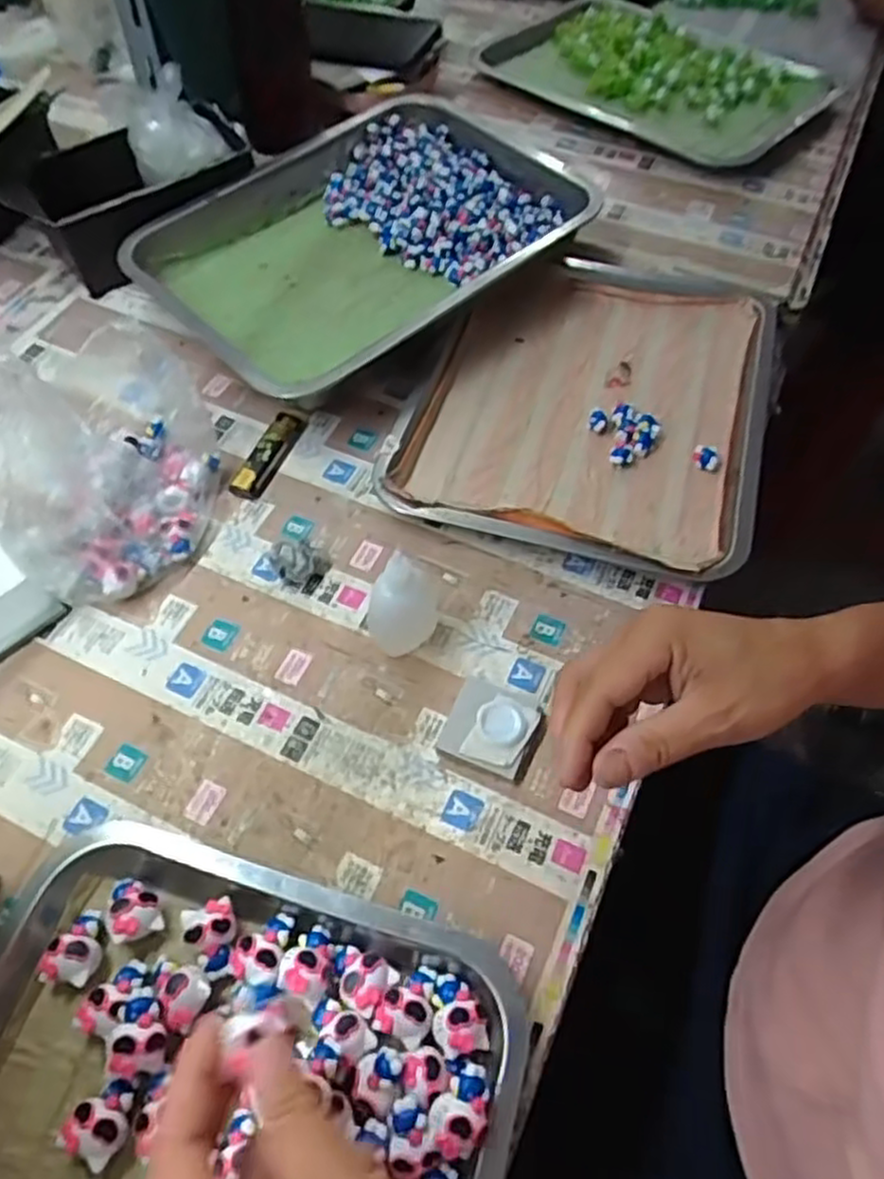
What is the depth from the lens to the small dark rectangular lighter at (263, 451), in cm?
57.6
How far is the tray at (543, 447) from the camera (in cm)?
59.9
